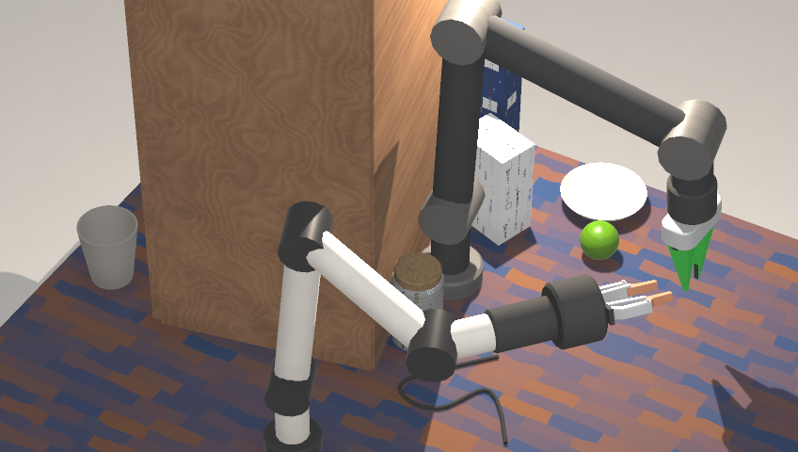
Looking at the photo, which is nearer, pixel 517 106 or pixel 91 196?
pixel 517 106

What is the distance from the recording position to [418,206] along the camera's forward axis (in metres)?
3.284

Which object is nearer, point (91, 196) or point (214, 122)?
point (214, 122)

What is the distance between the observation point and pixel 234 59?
2.919 m

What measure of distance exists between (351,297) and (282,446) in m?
0.351

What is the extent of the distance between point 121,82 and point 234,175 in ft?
5.724

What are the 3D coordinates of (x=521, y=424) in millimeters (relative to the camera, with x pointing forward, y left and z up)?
(3151, -165, -266)

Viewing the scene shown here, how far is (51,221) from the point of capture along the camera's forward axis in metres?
4.438

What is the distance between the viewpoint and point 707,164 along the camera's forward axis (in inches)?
117.84

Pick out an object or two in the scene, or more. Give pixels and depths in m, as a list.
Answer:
- ball (599, 240): 3.349 m
- bowl (603, 191): 3.492 m

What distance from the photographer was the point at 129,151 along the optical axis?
180.72 inches

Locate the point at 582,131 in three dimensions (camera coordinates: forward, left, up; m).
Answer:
(4.643, -0.363, 0.187)

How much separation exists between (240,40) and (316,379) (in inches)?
21.48

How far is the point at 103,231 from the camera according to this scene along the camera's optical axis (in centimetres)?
334.5

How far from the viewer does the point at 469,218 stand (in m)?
3.229

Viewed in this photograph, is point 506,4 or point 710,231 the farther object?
point 506,4

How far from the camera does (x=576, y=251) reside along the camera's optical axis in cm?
340.1

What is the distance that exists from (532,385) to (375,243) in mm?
320
